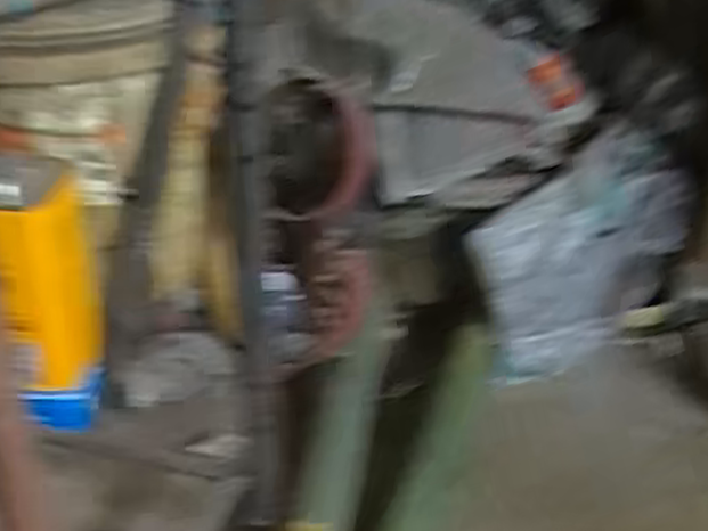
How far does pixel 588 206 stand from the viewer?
92.6 centimetres

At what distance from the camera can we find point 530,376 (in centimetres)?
95.3

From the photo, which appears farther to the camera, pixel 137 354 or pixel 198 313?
pixel 198 313

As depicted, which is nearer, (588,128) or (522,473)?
(522,473)

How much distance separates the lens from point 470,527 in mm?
722

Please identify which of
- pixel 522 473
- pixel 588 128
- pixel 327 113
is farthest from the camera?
pixel 588 128

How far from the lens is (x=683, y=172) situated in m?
1.036

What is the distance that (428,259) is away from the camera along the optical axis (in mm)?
1018

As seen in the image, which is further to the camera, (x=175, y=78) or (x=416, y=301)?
(x=416, y=301)

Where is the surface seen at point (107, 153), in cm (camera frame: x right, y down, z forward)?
(-23.3, -10.6, 85.6)

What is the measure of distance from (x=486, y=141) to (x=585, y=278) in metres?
0.218

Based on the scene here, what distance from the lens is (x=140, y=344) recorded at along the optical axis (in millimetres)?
887

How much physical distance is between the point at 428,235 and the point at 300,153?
0.547 ft

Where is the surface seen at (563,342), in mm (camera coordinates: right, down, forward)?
(227, 83, 982)

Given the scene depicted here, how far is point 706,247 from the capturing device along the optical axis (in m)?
1.027

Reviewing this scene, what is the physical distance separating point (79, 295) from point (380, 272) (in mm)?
342

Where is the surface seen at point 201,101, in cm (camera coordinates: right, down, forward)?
(-15.4, -16.5, 91.3)

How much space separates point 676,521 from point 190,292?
1.723 feet

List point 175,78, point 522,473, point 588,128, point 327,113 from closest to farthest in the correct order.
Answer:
point 522,473, point 175,78, point 327,113, point 588,128

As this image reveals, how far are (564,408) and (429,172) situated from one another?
273mm

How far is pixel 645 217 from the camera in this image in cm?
105.2

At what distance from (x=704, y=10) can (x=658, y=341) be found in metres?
0.400

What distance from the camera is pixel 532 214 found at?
921 millimetres
